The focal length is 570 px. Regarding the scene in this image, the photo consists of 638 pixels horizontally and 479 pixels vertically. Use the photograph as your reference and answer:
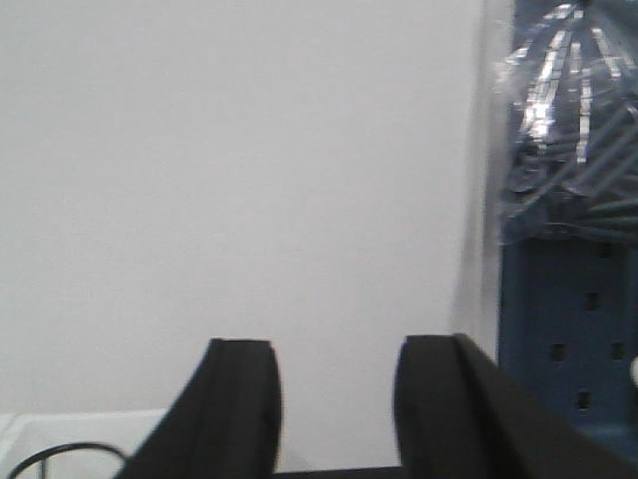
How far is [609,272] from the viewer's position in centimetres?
61.2

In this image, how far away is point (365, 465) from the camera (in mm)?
651

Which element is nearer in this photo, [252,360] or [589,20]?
[252,360]

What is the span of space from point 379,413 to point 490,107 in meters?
0.352

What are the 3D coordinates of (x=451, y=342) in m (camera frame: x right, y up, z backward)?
(0.025, -0.020, -0.109)

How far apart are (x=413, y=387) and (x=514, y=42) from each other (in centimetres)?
54.5

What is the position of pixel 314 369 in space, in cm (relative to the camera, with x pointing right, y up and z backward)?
(-0.5, -14.0, -62.4)

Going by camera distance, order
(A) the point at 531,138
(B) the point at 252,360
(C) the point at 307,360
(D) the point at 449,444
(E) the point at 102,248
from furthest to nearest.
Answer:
(C) the point at 307,360
(E) the point at 102,248
(A) the point at 531,138
(B) the point at 252,360
(D) the point at 449,444

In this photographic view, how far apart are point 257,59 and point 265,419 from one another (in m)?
0.516

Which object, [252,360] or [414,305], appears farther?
[414,305]

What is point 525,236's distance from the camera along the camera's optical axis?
526mm

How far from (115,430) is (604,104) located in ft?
1.794

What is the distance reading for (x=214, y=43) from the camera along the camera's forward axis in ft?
1.820

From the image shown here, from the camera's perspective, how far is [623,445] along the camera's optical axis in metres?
0.616

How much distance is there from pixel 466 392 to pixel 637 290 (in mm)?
616

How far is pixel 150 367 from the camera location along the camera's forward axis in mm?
604

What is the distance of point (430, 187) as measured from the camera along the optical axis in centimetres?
60.4

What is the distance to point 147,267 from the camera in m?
0.585

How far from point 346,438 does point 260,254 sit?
0.230 meters

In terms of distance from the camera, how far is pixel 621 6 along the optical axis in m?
0.550

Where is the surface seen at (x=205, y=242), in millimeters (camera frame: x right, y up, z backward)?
(-115, -3, -587)

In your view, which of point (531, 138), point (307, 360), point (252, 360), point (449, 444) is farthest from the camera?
point (307, 360)

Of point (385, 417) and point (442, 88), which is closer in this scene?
point (442, 88)
